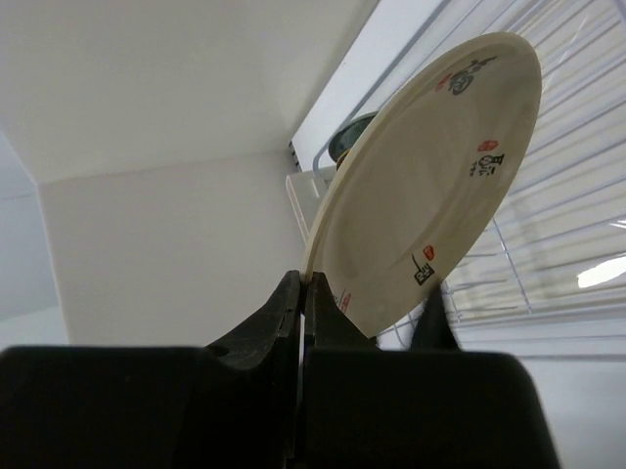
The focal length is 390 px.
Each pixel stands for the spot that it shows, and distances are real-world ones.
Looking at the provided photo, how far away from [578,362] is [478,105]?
38.8 cm

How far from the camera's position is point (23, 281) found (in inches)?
45.13

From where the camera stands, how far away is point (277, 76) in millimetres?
686

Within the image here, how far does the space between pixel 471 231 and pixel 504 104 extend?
73mm

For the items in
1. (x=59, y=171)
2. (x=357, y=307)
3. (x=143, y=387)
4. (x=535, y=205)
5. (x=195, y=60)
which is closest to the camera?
(x=143, y=387)

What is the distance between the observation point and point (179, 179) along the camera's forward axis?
0.876m

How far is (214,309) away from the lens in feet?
2.690

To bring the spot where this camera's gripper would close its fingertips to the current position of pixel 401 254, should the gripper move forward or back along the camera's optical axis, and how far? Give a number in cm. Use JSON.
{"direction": "forward", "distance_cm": 5.8}

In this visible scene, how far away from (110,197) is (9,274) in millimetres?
549

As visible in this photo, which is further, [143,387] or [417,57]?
[417,57]

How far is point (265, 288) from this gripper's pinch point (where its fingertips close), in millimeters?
746

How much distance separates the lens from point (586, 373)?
1.375 ft

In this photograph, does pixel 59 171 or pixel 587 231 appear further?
pixel 59 171

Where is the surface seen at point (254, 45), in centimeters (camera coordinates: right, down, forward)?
(-10.3, -28.9, 59.1)

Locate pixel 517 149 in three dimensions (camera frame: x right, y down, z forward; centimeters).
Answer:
(10.3, -4.3, 20.0)

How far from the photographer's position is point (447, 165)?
191 mm

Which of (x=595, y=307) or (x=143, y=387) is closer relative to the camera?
(x=143, y=387)

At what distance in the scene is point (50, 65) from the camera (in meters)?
0.493

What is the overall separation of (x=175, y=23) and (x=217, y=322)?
1.852 feet

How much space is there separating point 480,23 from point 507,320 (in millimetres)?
359

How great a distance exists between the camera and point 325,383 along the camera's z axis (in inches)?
1.25

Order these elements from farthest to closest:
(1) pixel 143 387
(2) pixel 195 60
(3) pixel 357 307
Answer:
1. (2) pixel 195 60
2. (3) pixel 357 307
3. (1) pixel 143 387

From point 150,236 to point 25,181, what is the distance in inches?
9.84

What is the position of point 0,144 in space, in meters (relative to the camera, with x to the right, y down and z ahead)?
(-0.522, -0.142, 0.617)

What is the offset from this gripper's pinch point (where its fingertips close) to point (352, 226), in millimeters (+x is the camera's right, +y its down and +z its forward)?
(19, -21, 19)

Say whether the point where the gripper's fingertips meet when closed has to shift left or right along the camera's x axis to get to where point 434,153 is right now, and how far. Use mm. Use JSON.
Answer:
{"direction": "right", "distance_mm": 59}

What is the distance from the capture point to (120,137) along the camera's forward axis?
27.31 inches
